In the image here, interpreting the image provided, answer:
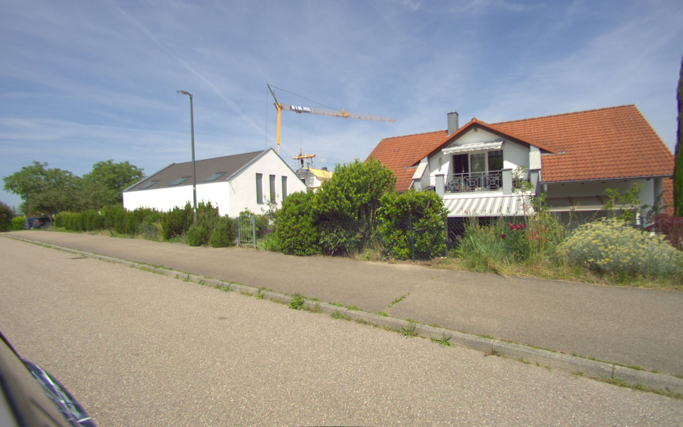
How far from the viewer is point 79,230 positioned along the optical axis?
2757 centimetres

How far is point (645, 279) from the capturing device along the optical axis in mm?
5663

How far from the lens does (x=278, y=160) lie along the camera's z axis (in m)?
29.7

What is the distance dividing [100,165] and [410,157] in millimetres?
46585

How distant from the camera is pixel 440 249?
960cm

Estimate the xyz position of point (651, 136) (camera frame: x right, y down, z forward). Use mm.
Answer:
(12833, -3013, 14424)

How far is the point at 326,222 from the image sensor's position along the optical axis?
34.6 feet

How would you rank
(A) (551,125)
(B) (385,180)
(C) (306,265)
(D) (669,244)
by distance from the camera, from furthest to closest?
(A) (551,125)
(B) (385,180)
(C) (306,265)
(D) (669,244)

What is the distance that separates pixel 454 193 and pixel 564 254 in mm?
9845

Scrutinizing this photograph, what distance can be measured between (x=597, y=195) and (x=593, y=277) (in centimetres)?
1072

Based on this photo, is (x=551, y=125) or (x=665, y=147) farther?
(x=551, y=125)

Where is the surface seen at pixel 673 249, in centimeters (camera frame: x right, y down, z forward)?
(532, 57, 560)

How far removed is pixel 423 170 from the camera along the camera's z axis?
1732 centimetres

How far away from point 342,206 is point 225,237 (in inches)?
230

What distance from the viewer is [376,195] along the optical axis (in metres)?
10.0

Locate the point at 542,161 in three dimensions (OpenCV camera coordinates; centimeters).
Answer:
(881, -213, 1515)

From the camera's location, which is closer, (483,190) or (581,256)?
(581,256)

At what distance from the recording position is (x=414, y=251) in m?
8.76

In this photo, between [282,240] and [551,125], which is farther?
[551,125]

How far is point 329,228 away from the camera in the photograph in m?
10.2

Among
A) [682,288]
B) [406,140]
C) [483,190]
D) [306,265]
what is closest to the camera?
[682,288]

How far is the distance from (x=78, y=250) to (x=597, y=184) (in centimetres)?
2187

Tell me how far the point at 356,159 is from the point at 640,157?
11348 mm
